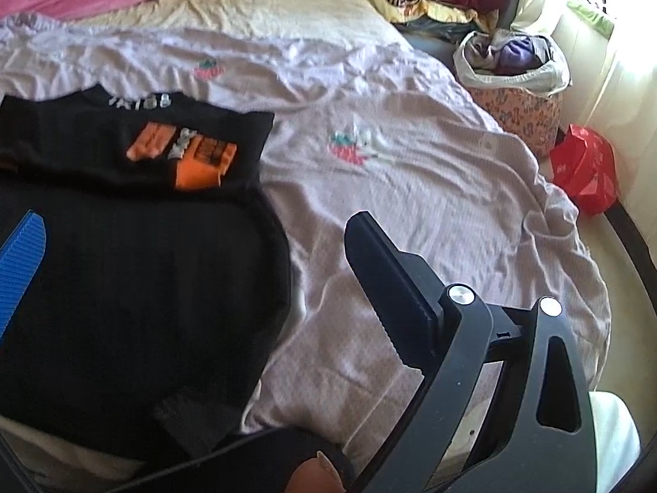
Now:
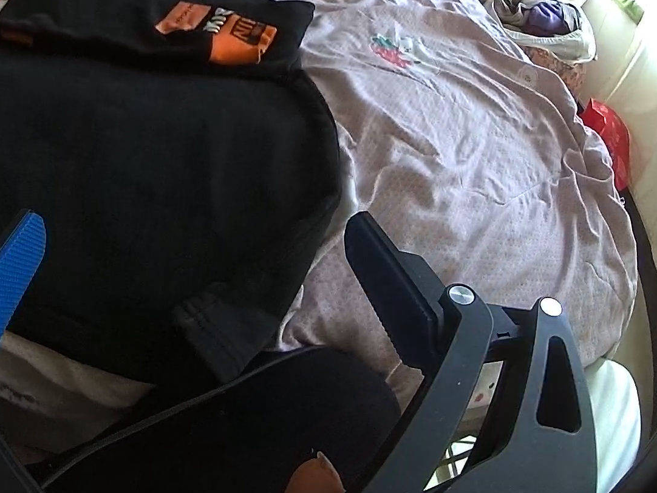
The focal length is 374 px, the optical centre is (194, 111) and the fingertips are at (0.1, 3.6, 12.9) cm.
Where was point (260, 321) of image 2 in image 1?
[223, 413]
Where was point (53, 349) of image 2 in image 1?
[60, 437]
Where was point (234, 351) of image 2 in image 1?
[202, 437]
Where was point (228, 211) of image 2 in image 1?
[194, 327]
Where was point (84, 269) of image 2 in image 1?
[77, 377]
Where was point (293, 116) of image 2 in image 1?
[250, 237]
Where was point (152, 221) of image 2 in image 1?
[131, 338]
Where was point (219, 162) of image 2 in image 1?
[185, 285]
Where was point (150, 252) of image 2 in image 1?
[131, 363]
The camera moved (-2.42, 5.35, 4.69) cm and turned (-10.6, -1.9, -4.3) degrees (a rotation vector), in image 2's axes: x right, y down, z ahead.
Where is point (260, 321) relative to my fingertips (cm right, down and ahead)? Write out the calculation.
Match in image 1: (223, 413)
Lens distortion: too large to triangulate
Estimated depth ~ 18.6 cm
Right of the camera ~ 3.7 cm
Down from the camera ~ 11.9 cm
From the fingertips = (right, down, depth) - fingertips = (3.7, 11.9, 18.6) - (0.1, 3.6, 12.9) = (3.6, 8.3, 5.7) cm
Between the fingers? no
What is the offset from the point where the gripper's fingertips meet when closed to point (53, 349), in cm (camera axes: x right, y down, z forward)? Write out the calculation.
Match in image 1: (60, 437)
Lens distortion: too large to triangulate
Estimated depth ~ 19.4 cm
Right of the camera ~ -9.1 cm
Down from the camera ~ 15.4 cm
From the fingertips = (right, down, depth) - fingertips = (-9.1, 15.4, 19.4) - (0.1, 3.6, 12.9) = (-9.2, 11.8, 6.5) cm
Between the fingers? no
